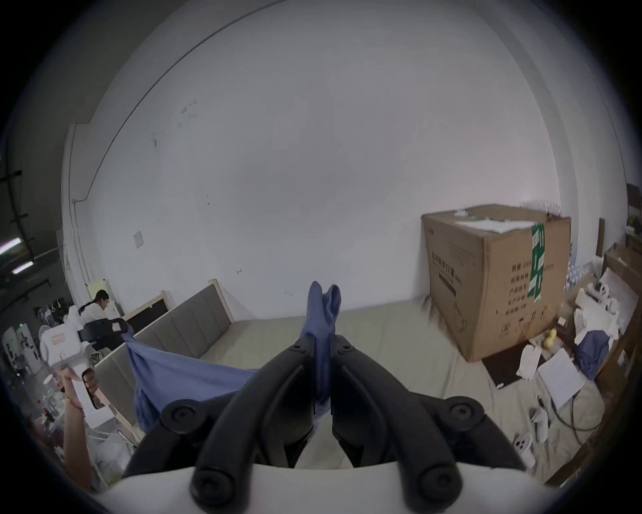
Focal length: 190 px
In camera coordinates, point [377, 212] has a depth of 1024 millimetres.
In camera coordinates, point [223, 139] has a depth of 1039 millimetres.
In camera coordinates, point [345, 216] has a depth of 1064 millimetres.
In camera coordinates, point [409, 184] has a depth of 940 millimetres.
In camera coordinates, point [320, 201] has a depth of 1064 millimetres.
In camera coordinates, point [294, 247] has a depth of 1173 millimetres.
